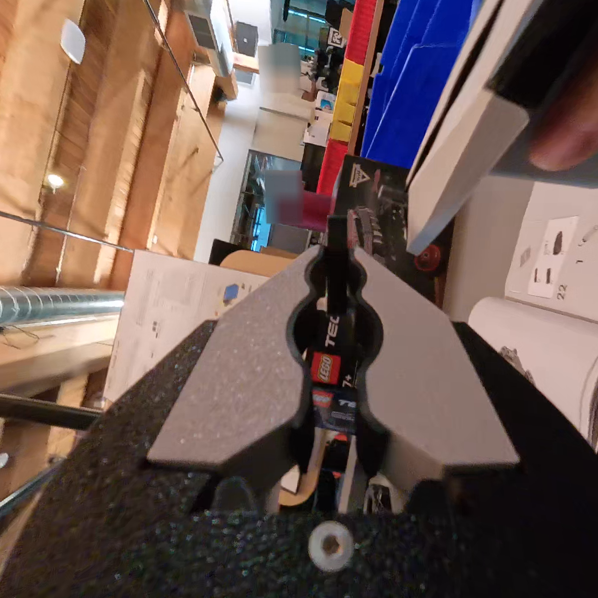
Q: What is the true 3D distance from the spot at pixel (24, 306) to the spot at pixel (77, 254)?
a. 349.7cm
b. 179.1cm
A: b
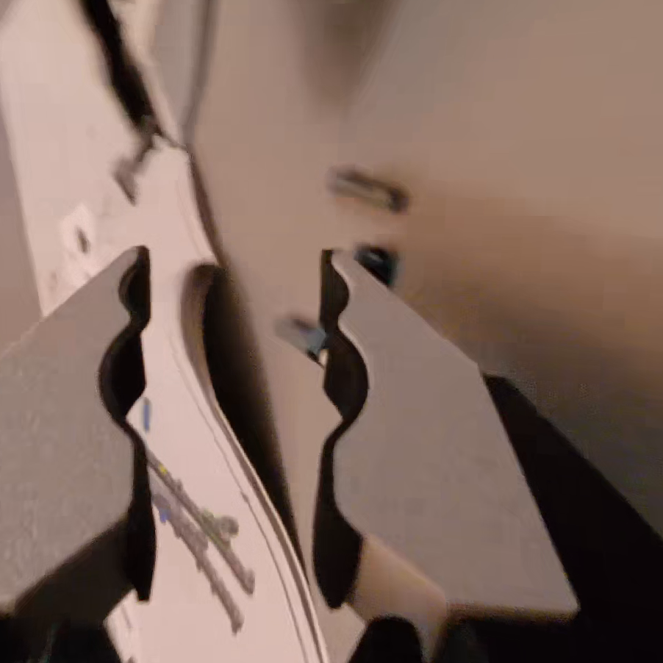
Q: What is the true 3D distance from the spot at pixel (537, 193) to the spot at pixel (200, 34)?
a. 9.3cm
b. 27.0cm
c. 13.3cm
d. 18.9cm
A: a
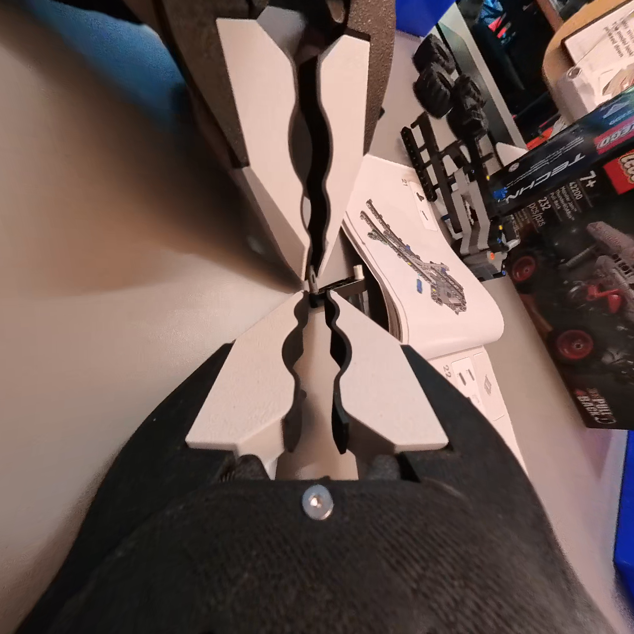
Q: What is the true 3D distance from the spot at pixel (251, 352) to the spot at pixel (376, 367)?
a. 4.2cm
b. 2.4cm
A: a
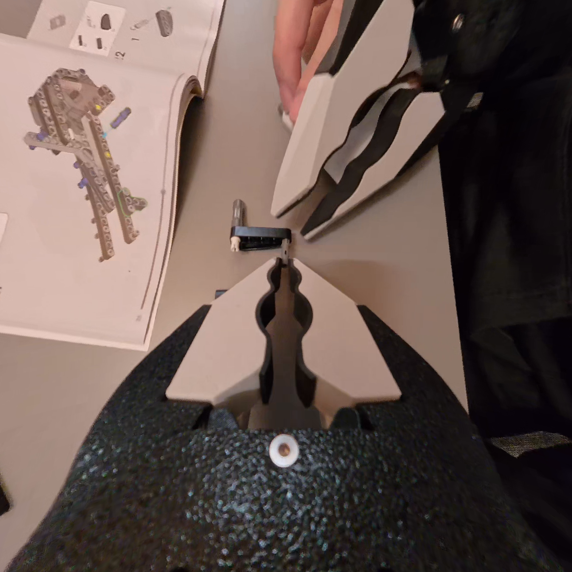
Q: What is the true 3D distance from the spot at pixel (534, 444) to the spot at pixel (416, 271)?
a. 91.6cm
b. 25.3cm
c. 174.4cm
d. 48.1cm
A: b
